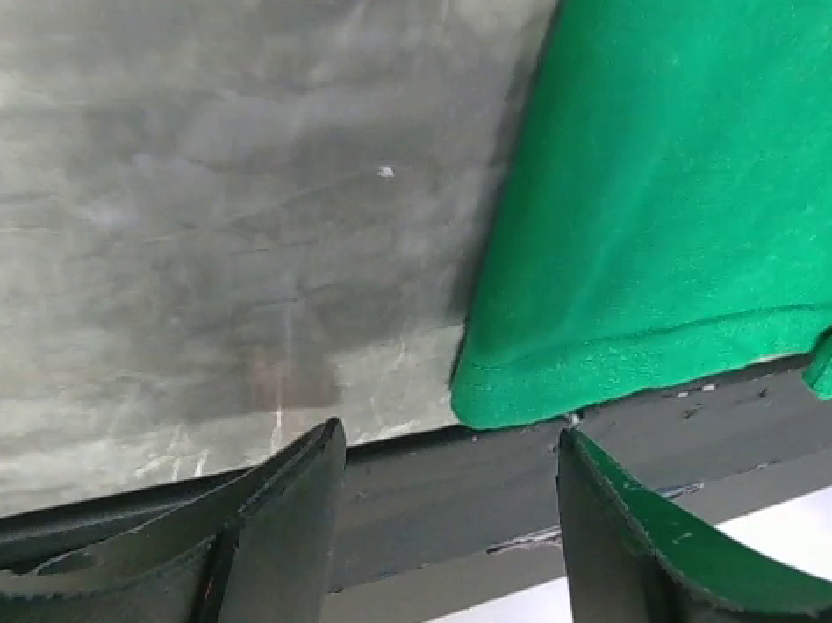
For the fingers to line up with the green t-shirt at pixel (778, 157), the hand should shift 7 centimeters to the right.
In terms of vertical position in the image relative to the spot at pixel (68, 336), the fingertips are further down.
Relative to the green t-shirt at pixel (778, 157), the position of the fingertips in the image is lower.
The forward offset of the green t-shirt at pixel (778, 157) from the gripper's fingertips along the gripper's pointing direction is 5 centimeters.
